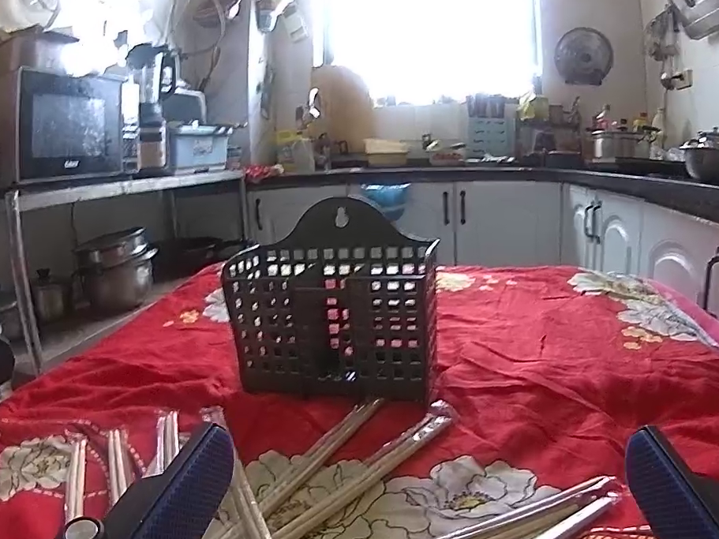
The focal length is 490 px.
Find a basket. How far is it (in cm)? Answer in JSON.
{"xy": [331, 309], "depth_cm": 39.6}
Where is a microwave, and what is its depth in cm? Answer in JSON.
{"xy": [32, 125], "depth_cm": 73.3}
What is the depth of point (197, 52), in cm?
184.1
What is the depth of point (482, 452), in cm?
31.6
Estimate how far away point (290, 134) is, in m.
2.277
